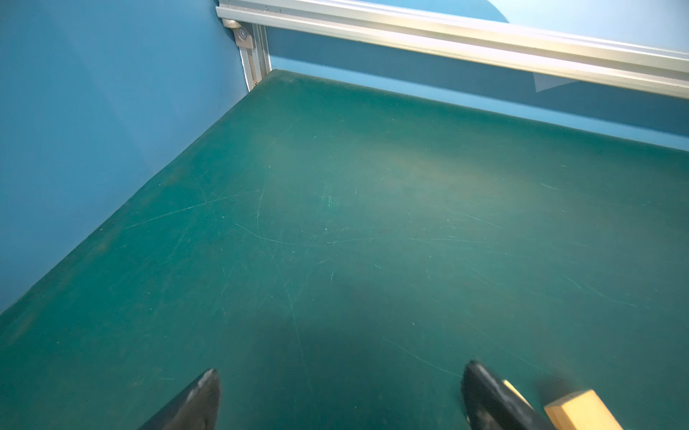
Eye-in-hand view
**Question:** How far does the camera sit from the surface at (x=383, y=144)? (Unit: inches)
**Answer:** 11.2

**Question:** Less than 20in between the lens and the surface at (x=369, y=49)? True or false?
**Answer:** True

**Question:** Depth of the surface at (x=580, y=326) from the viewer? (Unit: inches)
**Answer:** 6.8

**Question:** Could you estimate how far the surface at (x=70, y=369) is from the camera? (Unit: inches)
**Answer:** 5.6

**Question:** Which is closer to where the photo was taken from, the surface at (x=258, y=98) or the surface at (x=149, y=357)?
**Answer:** surface at (x=149, y=357)

